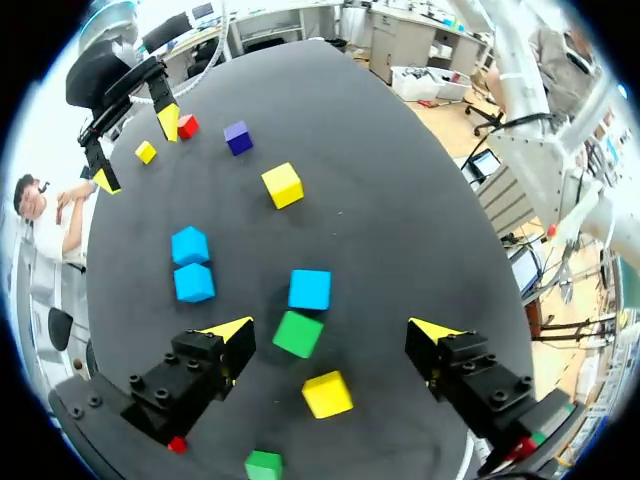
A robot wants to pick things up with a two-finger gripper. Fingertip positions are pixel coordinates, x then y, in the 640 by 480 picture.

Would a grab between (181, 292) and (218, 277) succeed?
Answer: Yes

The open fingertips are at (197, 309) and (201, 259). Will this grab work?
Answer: No

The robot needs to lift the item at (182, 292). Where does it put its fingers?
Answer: [[175, 292], [225, 273]]

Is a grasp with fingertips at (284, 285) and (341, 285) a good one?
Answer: Yes

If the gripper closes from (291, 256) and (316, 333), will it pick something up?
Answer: No

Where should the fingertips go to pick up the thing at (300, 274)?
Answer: [[271, 287], [355, 293]]

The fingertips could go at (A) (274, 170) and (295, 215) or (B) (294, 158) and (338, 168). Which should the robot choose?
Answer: A

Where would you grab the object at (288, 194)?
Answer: [[262, 201], [307, 179]]

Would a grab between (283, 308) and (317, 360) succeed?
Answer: No

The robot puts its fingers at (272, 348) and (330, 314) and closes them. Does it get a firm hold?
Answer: No

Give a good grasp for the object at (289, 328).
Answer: [[269, 327], [331, 340]]

